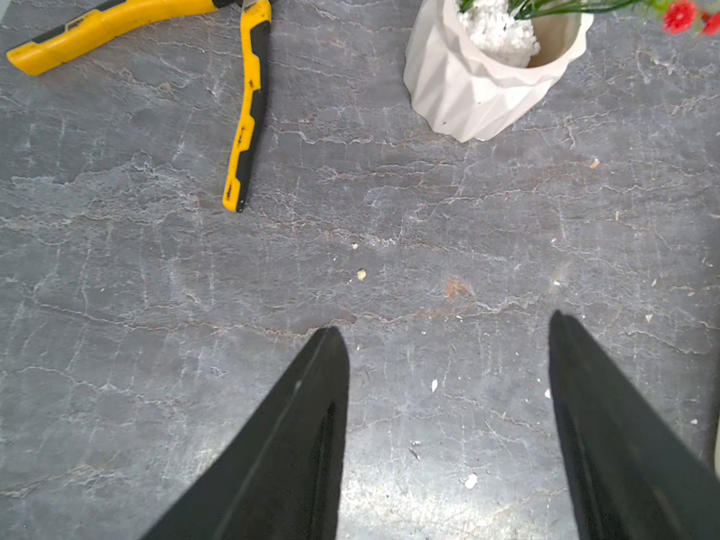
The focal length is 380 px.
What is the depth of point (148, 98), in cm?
23.9
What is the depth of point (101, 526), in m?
0.183
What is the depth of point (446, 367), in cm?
25.5
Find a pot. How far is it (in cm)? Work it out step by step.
Position in the image: (469, 93)
Endpoints: (417, 18), (546, 91)
Size in the image = sqrt((546 - 417)^2 + (91 - 18)^2) = 148 px
Actual size: about 8.5 cm
Distance from the camera = focal length * actual size / size in the image = 380 * 8.5 / 148 = 21.8 cm
